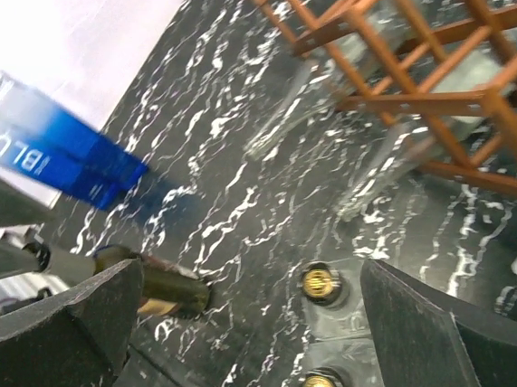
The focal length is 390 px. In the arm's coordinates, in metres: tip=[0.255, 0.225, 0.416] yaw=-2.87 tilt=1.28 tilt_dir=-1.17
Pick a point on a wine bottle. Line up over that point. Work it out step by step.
Wine bottle: at (177, 291)
Spot straight below the gripper: (328, 310)
Offset right in the picture ≈ -0.234 m
Offset up in the picture ≈ 0.060 m
Picture right, in the arm's axes = (cos(yaw), sin(yaw)) = (cos(-2.87), sin(-2.87)) = (-0.963, -0.268)
Picture up, in the arm's axes = (-sin(yaw), cos(yaw)) = (0.268, -0.963)
Move = offset right · picture right + offset up · picture up = -0.234 · (-0.963, -0.268) + 0.060 · (0.268, -0.963) = (0.241, 0.005) m
Target = tip + move = (0.255, 0.225) + (0.241, 0.005) = (0.496, 0.230) m
Length of the move = √(0.241² + 0.005²) = 0.241 m
Lined up already (within 0.02 m)? 0.241 ≥ 0.02, so no
